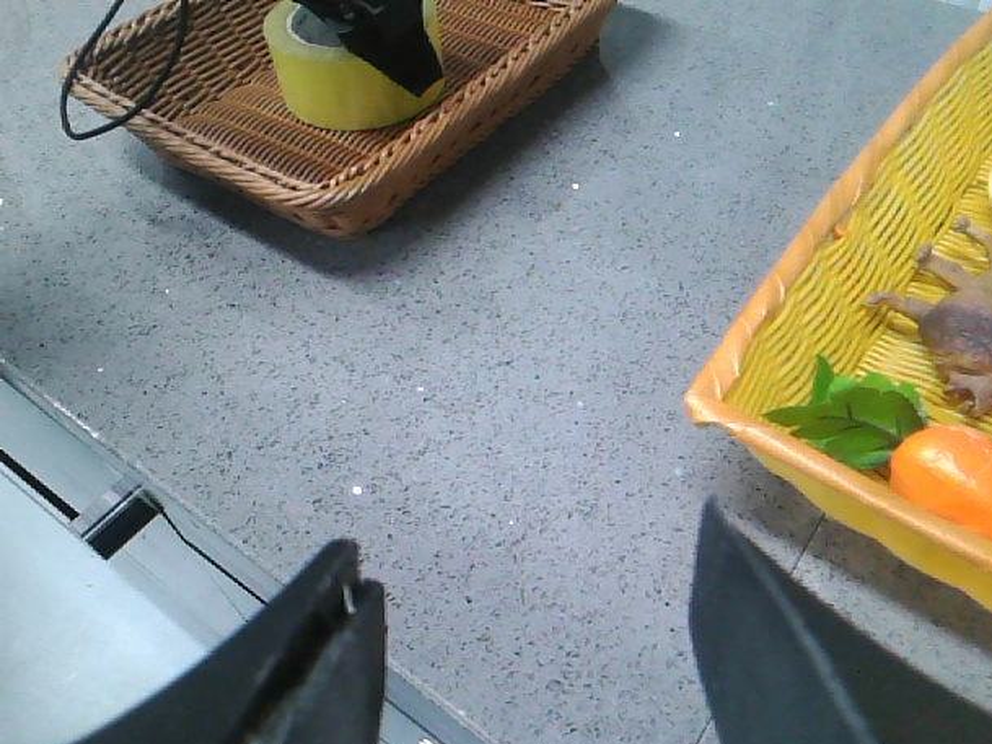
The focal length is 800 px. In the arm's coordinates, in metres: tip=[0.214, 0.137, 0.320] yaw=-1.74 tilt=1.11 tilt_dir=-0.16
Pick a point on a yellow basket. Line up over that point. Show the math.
Yellow basket: pixel (797, 293)
Spot straight below the gripper: below the image
Error right in the image ≈ 0.113 m
Error up in the image ≈ 0.205 m
Image right, in the arm's axes = (cos(yaw), sin(yaw)) = (cos(-1.74), sin(-1.74)) = (-0.168, -0.986)
Image up, in the arm's axes = (-sin(yaw), cos(yaw)) = (0.986, -0.168)
Move = error right × image right + error up × image up = 0.113 × (-0.168, -0.986) + 0.205 × (0.986, -0.168) = (0.183, -0.146) m
Goal = tip + move = (0.214, 0.137) + (0.183, -0.146) = (0.397, -0.009) m
Length of the move = √(0.183² + (-0.146)²) = 0.234 m
Lined up already (within 0.02 m)? 0.234 ≥ 0.02, so no
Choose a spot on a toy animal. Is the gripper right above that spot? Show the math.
Toy animal: pixel (971, 328)
Spot straight below the gripper: below the image
Error right in the image ≈ 0.191 m
Error up in the image ≈ 0.200 m
Image right, in the arm's axes = (cos(yaw), sin(yaw)) = (cos(-1.74), sin(-1.74)) = (-0.168, -0.986)
Image up, in the arm's axes = (-sin(yaw), cos(yaw)) = (0.986, -0.168)
Move = error right × image right + error up × image up = 0.191 × (-0.168, -0.986) + 0.200 × (0.986, -0.168) = (0.165, -0.222) m
Goal = tip + move = (0.214, 0.137) + (0.165, -0.222) = (0.379, -0.085) m
Length of the move = √(0.165² + (-0.222)²) = 0.277 m
Lined up (within 0.02 m)? 0.277 ≥ 0.02, so no
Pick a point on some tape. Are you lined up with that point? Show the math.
Tape: pixel (334, 82)
Spot straight below the gripper: below the image
Error right in the image ≈ -0.118 m
Error up in the image ≈ 0.413 m
Image right, in the arm's axes = (cos(yaw), sin(yaw)) = (cos(-1.74), sin(-1.74)) = (-0.168, -0.986)
Image up, in the arm's axes = (-sin(yaw), cos(yaw)) = (0.986, -0.168)
Move = error right × image right + error up × image up = -0.118 × (-0.168, -0.986) + 0.413 × (0.986, -0.168) = (0.427, 0.047) m
Goal = tip + move = (0.214, 0.137) + (0.427, 0.047) = (0.641, 0.184) m
Length of the move = √(0.427² + 0.047²) = 0.430 m
Lined up (within 0.02 m)? 0.430 ≥ 0.02, so no
